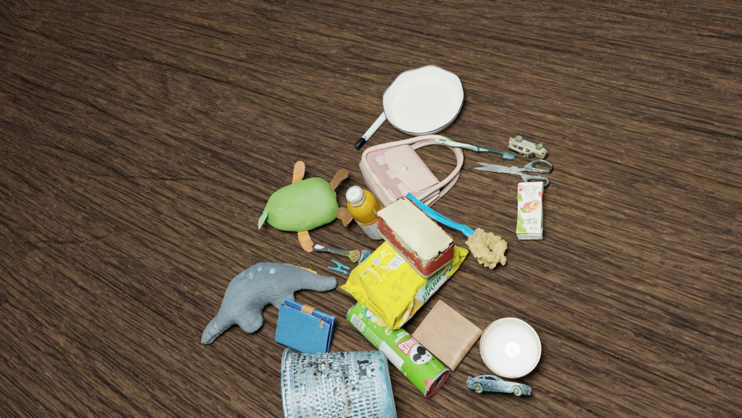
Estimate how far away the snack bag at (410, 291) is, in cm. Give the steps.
Edges: (460, 246), (383, 325)
Physical size across the line of sight ≈ 23.4 cm
Size in pixels = √((460 − 383)² + (325 − 246)²) = 110 px
Focal length ≈ 530 px
Depth = focal length × physical size / size in pixels = 530 × 23.4 / 110 = 112.7 cm
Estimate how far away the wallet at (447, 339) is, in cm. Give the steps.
Edges: (425, 317), (469, 350)
Physical size across the line of sight ≈ 11.4 cm
Size in pixels = √((469 − 425)² + (350 − 317)²) = 55 px
Depth = focal length × physical size / size in pixels = 530 × 11.4 / 55 = 109.9 cm
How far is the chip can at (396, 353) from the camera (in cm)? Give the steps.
Edges: (356, 303), (441, 386)
Physical size across the line of sight ≈ 24.5 cm
Size in pixels = √((441 − 356)² + (386 − 303)²) = 119 px
Depth = focal length × physical size / size in pixels = 530 × 24.5 / 119 = 109.1 cm
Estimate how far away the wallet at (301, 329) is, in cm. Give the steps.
Edges: (277, 322), (332, 333)
Physical size across the line of sight ≈ 12.5 cm
Size in pixels = √((332 − 277)² + (333 − 322)²) = 56 px
Depth = focal length × physical size / size in pixels = 530 × 12.5 / 56 = 118.3 cm
